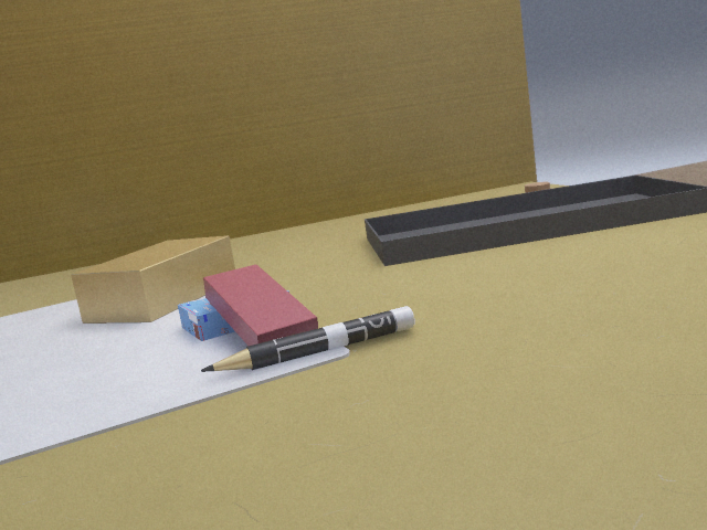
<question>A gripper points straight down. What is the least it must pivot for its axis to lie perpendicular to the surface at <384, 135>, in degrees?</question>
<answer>90°</answer>
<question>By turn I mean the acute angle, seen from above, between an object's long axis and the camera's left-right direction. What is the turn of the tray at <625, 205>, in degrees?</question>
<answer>5°</answer>
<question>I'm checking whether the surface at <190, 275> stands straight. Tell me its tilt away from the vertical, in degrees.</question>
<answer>0°</answer>
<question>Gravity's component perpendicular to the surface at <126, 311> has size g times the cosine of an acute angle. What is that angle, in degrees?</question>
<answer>90°</answer>
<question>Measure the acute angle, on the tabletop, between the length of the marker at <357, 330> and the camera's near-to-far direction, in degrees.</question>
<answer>71°</answer>
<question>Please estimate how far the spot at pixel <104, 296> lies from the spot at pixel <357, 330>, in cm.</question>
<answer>27.6 cm</answer>
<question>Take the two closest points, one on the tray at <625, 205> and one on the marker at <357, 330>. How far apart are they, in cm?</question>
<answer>20.9 cm</answer>
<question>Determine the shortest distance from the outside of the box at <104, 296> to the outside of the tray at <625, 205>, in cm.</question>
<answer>15.0 cm</answer>
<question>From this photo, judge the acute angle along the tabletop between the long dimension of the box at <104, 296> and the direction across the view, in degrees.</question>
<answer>66°</answer>
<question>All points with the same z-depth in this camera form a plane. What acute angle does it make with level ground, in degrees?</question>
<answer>78°</answer>
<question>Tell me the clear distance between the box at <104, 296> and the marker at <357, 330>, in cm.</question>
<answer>18.6 cm</answer>
